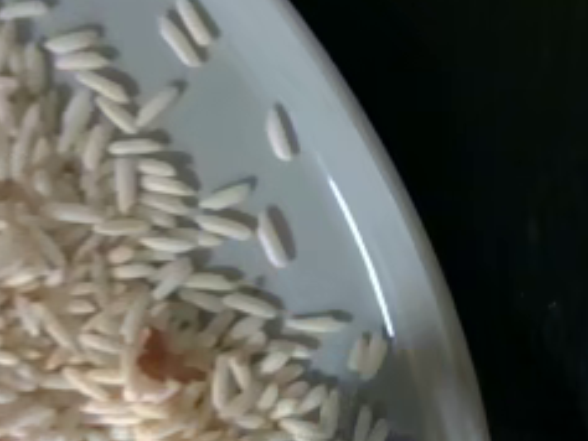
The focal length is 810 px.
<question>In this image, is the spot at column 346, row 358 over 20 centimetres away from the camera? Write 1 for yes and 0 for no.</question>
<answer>0</answer>
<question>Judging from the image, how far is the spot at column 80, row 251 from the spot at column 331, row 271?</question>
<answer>3.0 centimetres</answer>
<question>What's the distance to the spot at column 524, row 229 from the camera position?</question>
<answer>9.1 centimetres</answer>
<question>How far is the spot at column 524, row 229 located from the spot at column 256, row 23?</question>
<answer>3.9 centimetres</answer>
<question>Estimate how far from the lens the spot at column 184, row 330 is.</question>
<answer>10.2 centimetres</answer>
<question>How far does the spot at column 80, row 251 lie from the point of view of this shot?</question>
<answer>10.3 centimetres</answer>
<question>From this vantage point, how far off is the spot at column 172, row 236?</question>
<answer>10.1 centimetres</answer>
